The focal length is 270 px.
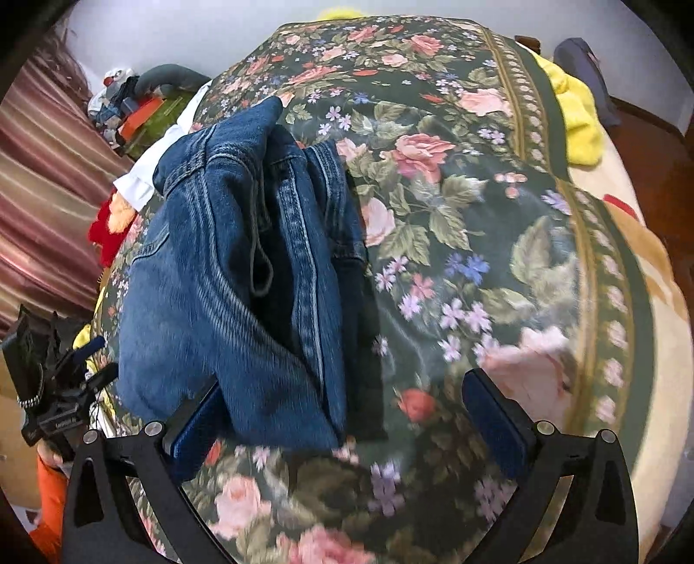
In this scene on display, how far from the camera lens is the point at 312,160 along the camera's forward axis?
168 mm

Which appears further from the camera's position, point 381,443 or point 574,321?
point 381,443

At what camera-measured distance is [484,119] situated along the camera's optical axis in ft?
0.616

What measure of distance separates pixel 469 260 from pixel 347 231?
78 millimetres

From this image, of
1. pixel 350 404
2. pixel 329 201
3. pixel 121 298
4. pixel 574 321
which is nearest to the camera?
pixel 574 321

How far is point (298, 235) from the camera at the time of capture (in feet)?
0.439

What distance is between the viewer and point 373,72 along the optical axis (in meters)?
0.222

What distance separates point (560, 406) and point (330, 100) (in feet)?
0.937

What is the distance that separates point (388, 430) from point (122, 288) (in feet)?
1.590

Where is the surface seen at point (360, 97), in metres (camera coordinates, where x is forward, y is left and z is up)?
(0.193, -0.010, 0.176)

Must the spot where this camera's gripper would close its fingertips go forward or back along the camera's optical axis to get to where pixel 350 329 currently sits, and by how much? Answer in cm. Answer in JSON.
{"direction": "forward", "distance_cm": 2.4}

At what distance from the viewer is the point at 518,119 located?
0.569 feet

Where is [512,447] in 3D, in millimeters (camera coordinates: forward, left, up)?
(60, -50, -48)

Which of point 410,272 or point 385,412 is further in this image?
point 410,272

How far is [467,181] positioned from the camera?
0.143 meters

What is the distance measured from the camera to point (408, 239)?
16.6 cm

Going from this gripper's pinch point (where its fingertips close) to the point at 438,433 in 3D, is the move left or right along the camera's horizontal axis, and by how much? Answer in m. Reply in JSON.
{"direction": "right", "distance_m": 0.045}

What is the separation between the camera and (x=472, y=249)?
0.459ft

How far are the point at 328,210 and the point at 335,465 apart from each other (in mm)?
154

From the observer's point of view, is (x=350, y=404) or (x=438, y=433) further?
(x=350, y=404)

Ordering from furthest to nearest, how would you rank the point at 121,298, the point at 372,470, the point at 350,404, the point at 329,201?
the point at 121,298
the point at 329,201
the point at 350,404
the point at 372,470

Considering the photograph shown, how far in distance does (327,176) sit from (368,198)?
0.033m

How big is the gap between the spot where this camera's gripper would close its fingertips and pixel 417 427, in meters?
0.050

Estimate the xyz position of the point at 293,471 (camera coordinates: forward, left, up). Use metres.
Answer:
(0.129, 0.033, -0.105)

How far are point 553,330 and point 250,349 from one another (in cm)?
13.8

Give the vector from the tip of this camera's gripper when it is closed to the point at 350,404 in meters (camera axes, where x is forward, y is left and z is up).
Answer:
(0.012, 0.001, -0.027)

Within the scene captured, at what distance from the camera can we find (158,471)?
42 mm
